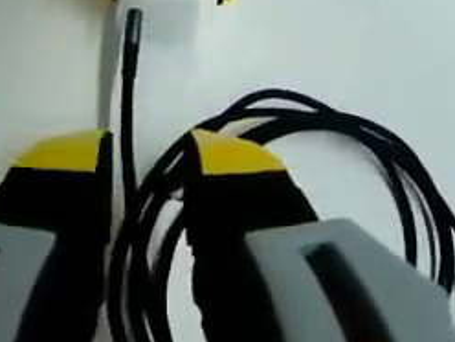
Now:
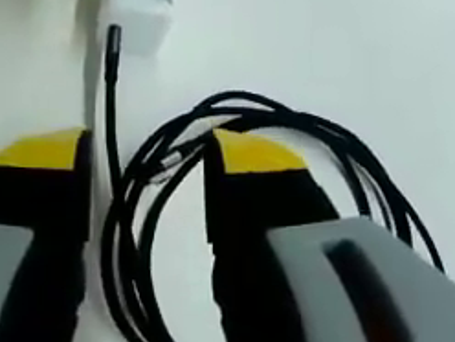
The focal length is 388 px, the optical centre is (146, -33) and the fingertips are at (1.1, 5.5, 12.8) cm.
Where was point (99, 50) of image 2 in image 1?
[117, 39]
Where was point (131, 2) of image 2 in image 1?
out of view
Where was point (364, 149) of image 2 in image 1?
[410, 155]
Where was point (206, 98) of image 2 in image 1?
[240, 98]
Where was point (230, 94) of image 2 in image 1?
[267, 93]
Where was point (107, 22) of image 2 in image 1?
[126, 7]
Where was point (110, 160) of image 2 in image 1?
[124, 163]
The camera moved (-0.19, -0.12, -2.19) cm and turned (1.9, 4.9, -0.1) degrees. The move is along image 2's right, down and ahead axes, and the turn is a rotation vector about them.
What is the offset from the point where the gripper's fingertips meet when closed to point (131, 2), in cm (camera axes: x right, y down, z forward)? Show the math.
Match in image 1: out of view, so can't triangulate
Depth: about 19.1 cm
Right of the camera = (x - centre x) * depth / focal length = (131 - 146) * 19.1 / 388 = -0.7 cm
Down from the camera = (y - centre y) * depth / focal length = (2 - (-33)) * 19.1 / 388 = 1.7 cm
From the fingertips = (right, down, depth) - fingertips = (-0.7, 1.7, 19.1) - (1.1, 5.5, 12.8) = (-1.8, -3.8, 6.3) cm
Would closing now pinch that exact spot? no
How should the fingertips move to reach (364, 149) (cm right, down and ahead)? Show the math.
Match in image 1: (410, 155)
Lens distortion: too large to triangulate
Depth: about 18.0 cm
Right of the camera: about 12.6 cm
Down from the camera: about 10.5 cm
From the fingertips = (right, down, depth) - fingertips = (12.6, 10.5, 18.0) - (1.1, 5.5, 12.8) = (11.5, 5.0, 5.2) cm
Would closing now pinch that exact spot? no
